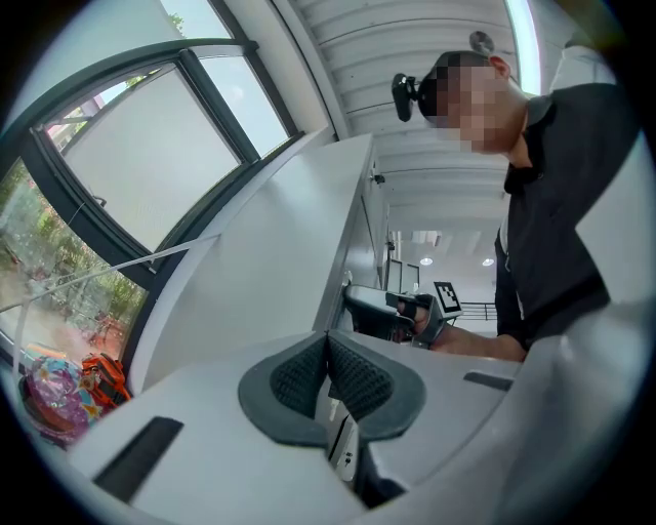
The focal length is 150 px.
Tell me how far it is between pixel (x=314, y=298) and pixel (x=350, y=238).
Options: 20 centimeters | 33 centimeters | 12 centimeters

12 centimeters

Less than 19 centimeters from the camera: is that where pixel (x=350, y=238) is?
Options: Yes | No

No

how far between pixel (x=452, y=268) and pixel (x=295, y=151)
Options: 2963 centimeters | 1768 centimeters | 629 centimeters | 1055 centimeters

629 centimeters

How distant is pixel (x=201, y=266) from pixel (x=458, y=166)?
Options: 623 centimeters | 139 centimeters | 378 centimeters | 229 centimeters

229 centimeters

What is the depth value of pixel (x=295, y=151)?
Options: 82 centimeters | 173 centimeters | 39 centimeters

82 centimeters

